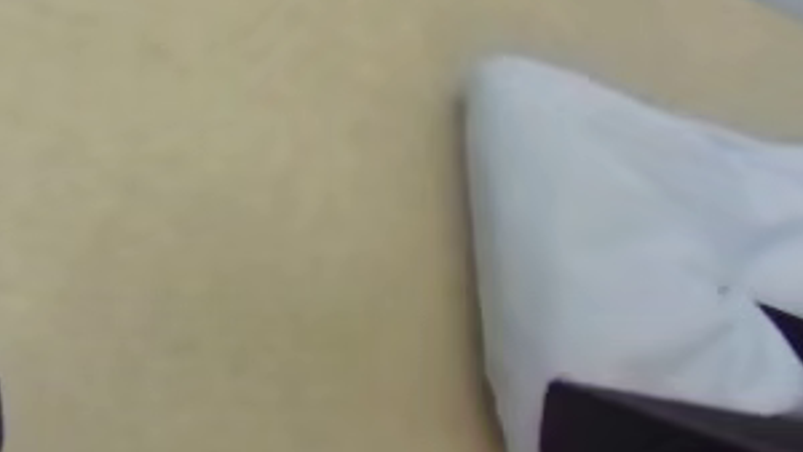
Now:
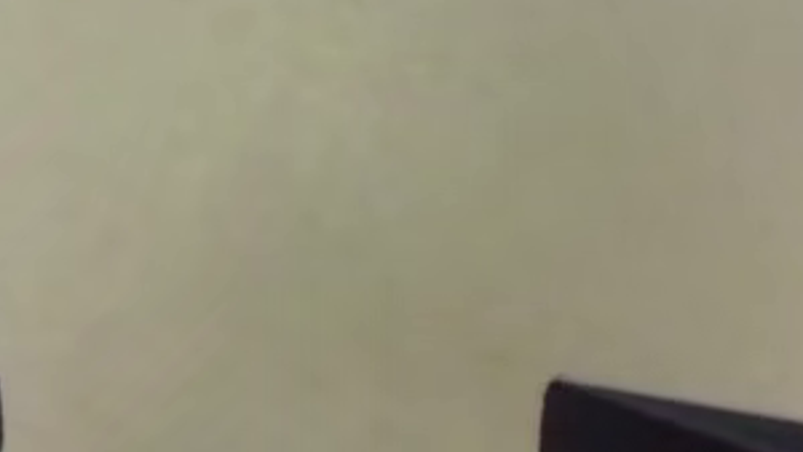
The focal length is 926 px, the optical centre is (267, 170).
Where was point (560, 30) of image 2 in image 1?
[423, 140]
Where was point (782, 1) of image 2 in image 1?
[668, 102]
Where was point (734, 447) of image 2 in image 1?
on the gripper
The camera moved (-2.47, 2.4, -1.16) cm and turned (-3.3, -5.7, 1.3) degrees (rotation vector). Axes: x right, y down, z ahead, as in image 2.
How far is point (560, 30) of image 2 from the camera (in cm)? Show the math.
In image 1: (423, 140)
Lens distortion: too large to triangulate
Depth ≈ 37.5 cm
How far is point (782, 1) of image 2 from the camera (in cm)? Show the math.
In image 1: (668, 102)
Lens distortion: too large to triangulate
Depth ≈ 42.2 cm
